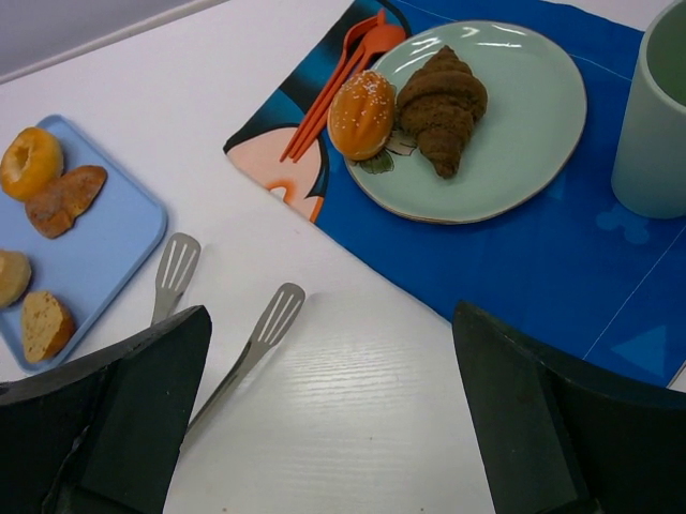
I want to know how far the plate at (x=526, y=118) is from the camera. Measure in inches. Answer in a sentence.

The plate at (x=526, y=118) is at a depth of 13.4 in.

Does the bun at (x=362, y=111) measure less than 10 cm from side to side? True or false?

true

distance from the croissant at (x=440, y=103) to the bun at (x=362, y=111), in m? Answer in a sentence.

Between the croissant at (x=440, y=103) and the bun at (x=362, y=111), the distance is 0.060 m.

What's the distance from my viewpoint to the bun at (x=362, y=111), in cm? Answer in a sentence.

From the viewpoint of this photo, the bun at (x=362, y=111) is 33.8 cm away.

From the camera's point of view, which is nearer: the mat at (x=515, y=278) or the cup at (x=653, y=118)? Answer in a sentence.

From the camera's viewpoint, the closer of the mat at (x=515, y=278) and the cup at (x=653, y=118) is the cup.

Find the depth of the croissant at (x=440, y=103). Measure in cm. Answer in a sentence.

The estimated depth of the croissant at (x=440, y=103) from the camera is 32.6 cm.

